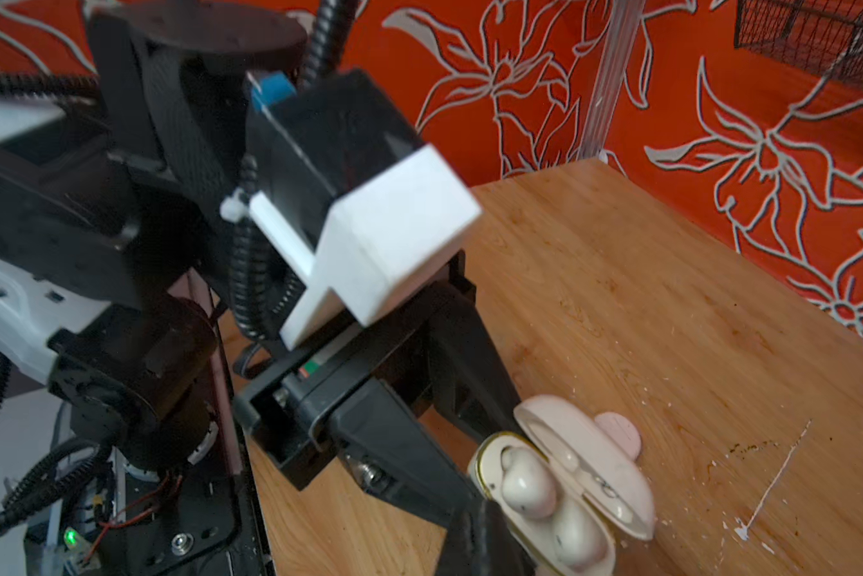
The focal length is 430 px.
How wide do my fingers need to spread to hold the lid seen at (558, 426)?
18 mm

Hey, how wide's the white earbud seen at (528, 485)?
17 mm

